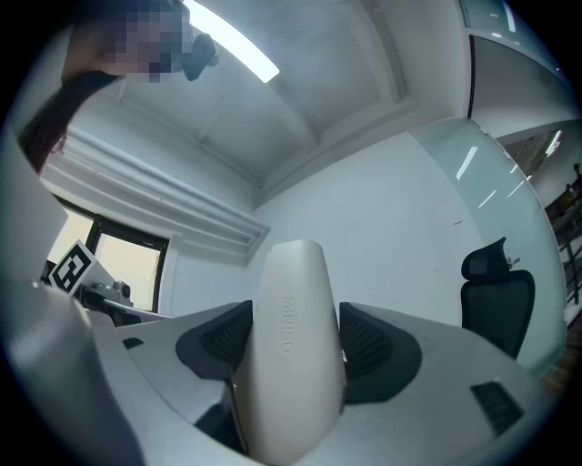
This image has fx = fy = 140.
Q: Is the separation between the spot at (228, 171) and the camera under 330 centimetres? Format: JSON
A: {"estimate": true}
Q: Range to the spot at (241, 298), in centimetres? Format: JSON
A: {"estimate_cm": 190.0}
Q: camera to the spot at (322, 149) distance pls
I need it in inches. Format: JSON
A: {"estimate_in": 85.1}
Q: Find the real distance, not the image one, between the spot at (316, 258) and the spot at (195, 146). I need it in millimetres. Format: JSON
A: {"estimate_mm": 2973}
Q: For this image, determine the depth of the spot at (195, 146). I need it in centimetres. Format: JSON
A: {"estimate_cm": 191.7}
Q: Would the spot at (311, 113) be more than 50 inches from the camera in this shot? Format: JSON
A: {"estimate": true}
